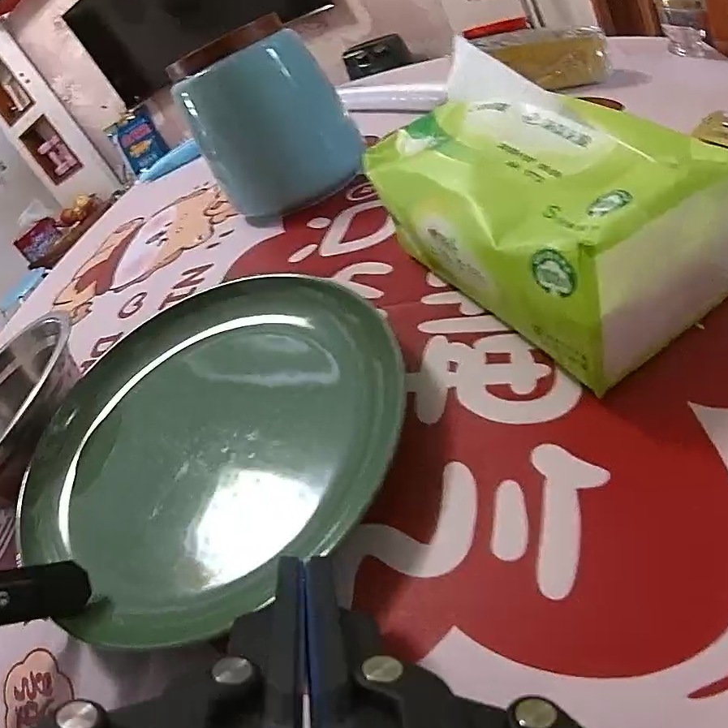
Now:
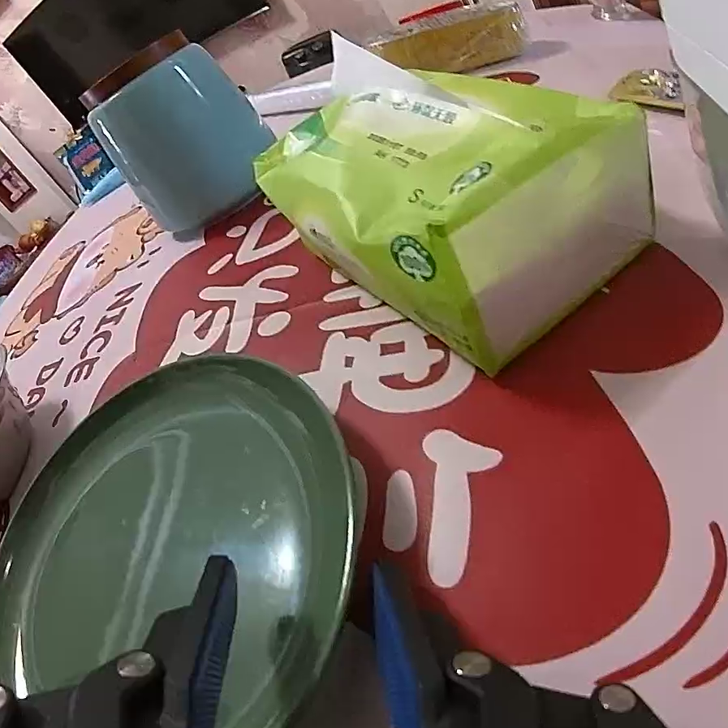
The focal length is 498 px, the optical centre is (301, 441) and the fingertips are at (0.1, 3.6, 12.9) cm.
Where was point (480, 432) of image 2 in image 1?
[587, 450]
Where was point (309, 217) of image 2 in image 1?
[431, 218]
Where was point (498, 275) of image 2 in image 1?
[623, 300]
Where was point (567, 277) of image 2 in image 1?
[673, 310]
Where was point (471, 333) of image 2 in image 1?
[591, 354]
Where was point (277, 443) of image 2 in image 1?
[393, 435]
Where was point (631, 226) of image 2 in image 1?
[727, 268]
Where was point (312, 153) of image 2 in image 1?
[435, 153]
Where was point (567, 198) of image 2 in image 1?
[687, 235]
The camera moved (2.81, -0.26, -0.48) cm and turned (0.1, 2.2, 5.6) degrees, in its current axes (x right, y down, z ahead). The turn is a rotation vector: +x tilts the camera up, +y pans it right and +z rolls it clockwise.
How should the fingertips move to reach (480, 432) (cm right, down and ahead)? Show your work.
Match in image 1: (587, 450)
Lens distortion: too large to triangulate
Depth ≈ 13.9 cm
Right of the camera ≈ 5.2 cm
Down from the camera ≈ -0.2 cm
From the fingertips = (right, down, depth) − fingertips = (5.2, -0.2, 13.9) − (0.1, 3.6, 12.9) = (5.1, -3.8, 1.0) cm
Would the fingertips close on that exact spot? no
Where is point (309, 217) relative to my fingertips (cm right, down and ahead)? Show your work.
Match in image 1: (431, 218)
Lens distortion: too large to triangulate
Depth ≈ 16.5 cm
Right of the camera ≈ 0.3 cm
Down from the camera ≈ -8.0 cm
From the fingertips = (right, down, depth) − fingertips = (0.3, -8.0, 16.5) − (0.1, 3.6, 12.9) = (0.2, -11.6, 3.6) cm
Would the fingertips close on that exact spot? no
